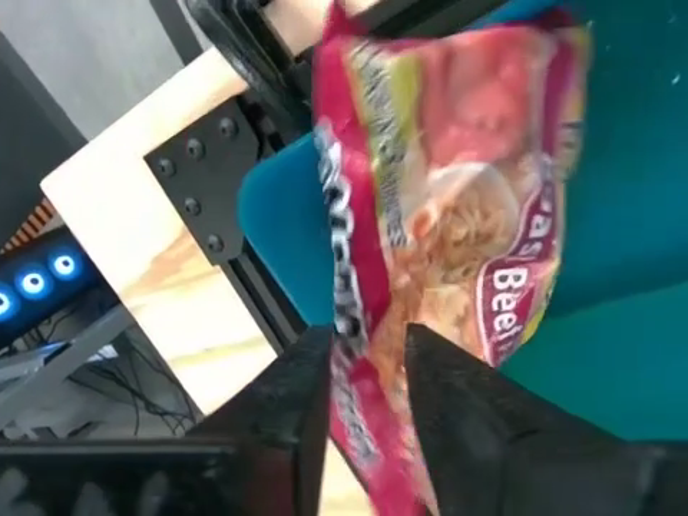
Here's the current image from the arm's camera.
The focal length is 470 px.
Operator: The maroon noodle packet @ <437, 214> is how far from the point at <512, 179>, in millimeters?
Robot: 21 mm
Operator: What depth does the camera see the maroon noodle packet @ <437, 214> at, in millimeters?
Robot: 109 mm
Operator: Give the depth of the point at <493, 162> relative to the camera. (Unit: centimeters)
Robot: 11.0 cm
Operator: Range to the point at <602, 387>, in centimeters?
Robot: 20.2 cm
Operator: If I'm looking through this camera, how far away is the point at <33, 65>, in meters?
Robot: 1.277 m
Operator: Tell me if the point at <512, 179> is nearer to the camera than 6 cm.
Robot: no
